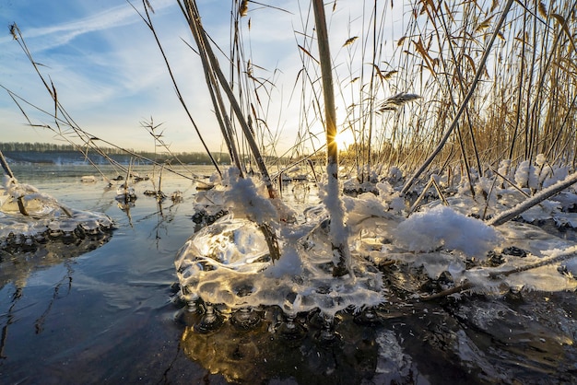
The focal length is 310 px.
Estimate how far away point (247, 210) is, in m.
0.391
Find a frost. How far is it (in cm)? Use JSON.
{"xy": [446, 232], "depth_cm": 36.0}
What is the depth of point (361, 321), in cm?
42.0
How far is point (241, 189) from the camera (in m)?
0.382
